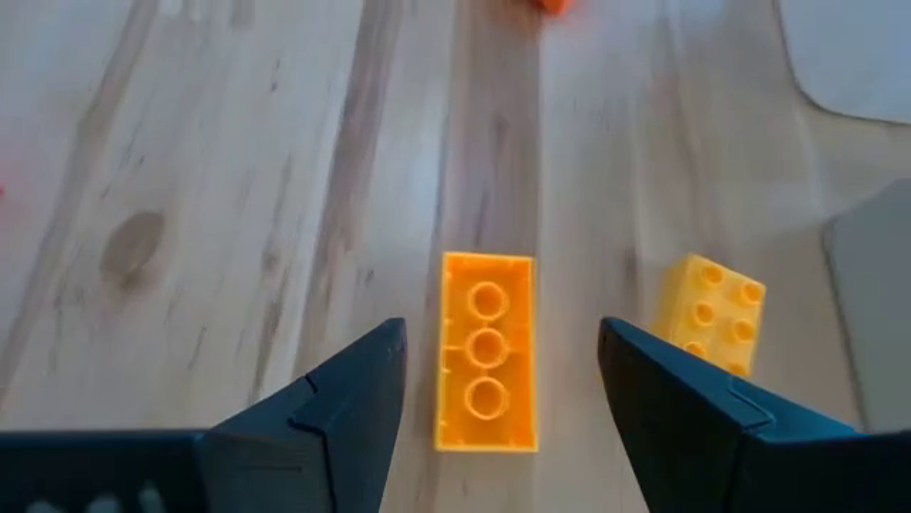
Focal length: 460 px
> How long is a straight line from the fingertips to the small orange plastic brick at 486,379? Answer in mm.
44
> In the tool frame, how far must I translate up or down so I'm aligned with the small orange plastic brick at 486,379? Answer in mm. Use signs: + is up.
-33
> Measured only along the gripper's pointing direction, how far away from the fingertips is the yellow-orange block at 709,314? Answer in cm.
5.4
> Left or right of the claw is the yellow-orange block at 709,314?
right
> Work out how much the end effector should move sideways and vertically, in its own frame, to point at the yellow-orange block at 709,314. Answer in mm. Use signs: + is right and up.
[79, -22]
